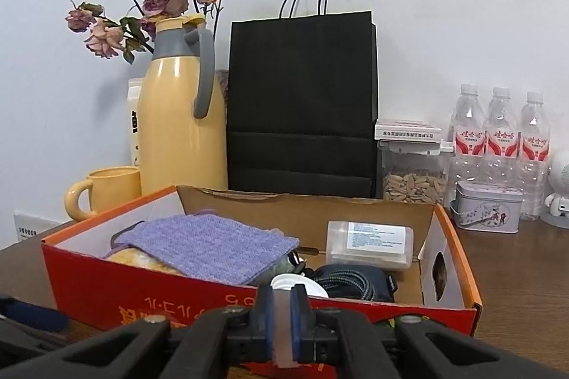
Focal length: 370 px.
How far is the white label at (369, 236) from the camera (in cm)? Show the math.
True size ≈ 5.7 cm
Opposite edges: (347, 235), (405, 240)
Apparent size = sqrt((405 - 347)^2 + (240 - 235)^2) = 58 px
Depth = focal length * true size / apparent size = 370 * 5.7 / 58 = 36.4 cm
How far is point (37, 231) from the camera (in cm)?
107.3
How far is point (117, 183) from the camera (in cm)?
53.7
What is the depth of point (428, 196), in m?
0.528
